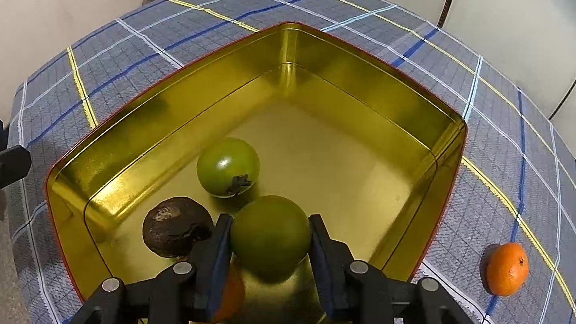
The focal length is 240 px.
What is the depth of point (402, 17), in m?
0.349
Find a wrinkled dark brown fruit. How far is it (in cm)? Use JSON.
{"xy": [178, 221], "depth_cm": 11.5}
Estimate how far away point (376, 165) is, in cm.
16.9
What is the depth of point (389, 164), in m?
0.169
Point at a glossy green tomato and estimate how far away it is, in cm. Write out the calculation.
Position in the image: (269, 230)
Endpoints: (239, 212), (301, 259)
Size in the image = √((301 - 239)² + (259 - 212)²) = 78 px
Real size ≈ 3.3 cm
Distance = focal length × real size / size in the image = 240 × 3.3 / 78 = 10.2 cm
